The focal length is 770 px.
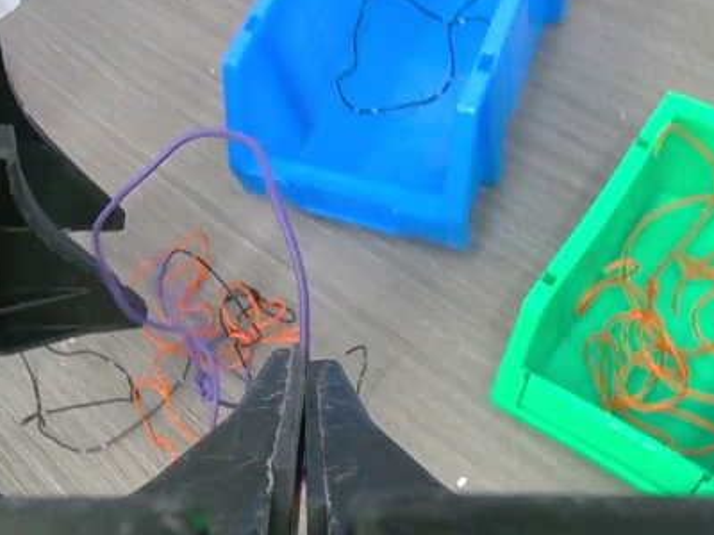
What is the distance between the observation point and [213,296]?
1.648 feet

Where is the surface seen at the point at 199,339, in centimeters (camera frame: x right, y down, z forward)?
(-10.2, 4.7, 49.1)

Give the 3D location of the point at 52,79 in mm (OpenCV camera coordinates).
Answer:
(-252, -155, 626)

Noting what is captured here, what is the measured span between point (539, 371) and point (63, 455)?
0.969 ft

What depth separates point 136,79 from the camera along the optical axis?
606mm

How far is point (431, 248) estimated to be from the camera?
486 millimetres

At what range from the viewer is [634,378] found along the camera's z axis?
423mm

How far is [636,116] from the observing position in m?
0.498

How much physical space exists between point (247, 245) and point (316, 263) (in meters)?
0.052

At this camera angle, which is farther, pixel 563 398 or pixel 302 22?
pixel 302 22

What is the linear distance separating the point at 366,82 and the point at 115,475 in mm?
313

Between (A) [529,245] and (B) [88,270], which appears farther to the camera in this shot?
(A) [529,245]

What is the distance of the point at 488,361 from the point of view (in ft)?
1.467

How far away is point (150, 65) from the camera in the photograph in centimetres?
60.9

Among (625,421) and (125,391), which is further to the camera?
(125,391)

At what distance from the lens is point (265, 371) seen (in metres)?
0.132

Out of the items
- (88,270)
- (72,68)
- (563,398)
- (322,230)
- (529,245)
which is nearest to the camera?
(88,270)

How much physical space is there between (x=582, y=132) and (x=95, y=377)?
0.352 metres

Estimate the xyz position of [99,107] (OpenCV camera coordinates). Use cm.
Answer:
(-20.4, -12.6, 60.0)

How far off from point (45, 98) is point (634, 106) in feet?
1.469

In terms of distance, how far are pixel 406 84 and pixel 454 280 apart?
0.507ft

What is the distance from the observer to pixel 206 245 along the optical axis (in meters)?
0.522

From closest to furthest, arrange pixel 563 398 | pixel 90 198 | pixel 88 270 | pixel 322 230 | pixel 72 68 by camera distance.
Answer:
pixel 88 270 → pixel 563 398 → pixel 90 198 → pixel 322 230 → pixel 72 68
